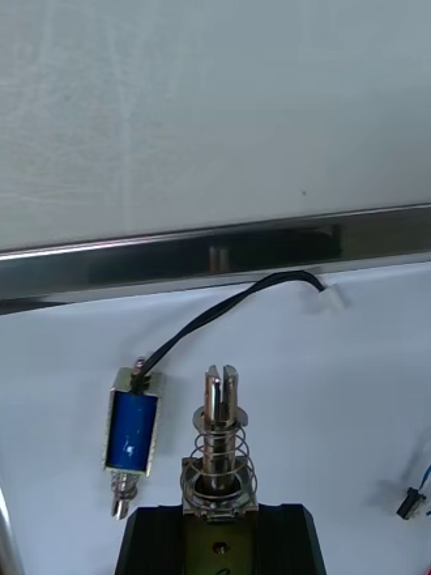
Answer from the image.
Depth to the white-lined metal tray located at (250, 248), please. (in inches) 4.9 inches
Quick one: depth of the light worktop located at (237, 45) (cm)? 13.9 centimeters
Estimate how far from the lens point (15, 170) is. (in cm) 14.8 centimeters
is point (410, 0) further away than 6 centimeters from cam yes
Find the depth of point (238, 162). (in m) 0.148 meters
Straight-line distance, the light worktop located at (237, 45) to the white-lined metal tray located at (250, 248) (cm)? 5.9 centimeters
